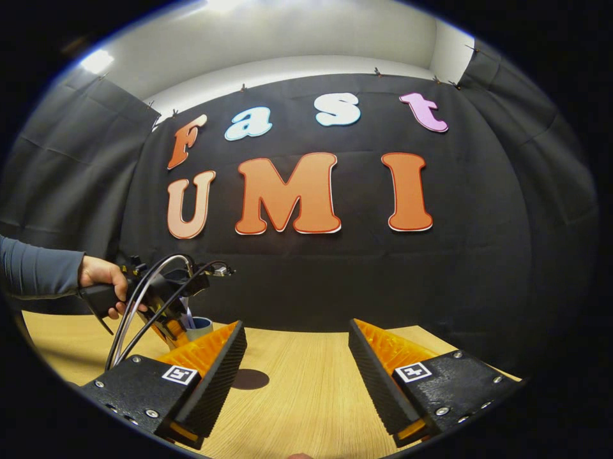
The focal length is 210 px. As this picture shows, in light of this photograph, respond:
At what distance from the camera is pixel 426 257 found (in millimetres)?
552

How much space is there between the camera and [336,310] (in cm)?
59.3

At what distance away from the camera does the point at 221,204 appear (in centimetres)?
74.2

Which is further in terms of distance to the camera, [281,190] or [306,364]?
[281,190]

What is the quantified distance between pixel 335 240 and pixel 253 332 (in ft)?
1.43

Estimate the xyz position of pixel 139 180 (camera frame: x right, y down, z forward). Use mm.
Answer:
(-949, -332, 845)

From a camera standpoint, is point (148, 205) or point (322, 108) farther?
point (148, 205)

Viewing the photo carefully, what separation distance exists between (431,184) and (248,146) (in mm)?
708

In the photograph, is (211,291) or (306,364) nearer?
(306,364)

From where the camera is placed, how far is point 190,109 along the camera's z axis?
3.018 ft

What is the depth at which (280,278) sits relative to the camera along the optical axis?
0.65 metres

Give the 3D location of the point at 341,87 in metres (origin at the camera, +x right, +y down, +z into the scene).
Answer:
(0.170, -0.744, 0.707)

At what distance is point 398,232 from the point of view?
1.905 ft

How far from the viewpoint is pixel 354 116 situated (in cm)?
66.8

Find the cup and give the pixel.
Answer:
(199, 326)

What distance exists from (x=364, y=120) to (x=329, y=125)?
0.462ft

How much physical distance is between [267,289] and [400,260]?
1.460ft

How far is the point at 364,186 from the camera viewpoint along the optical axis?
2.037 feet
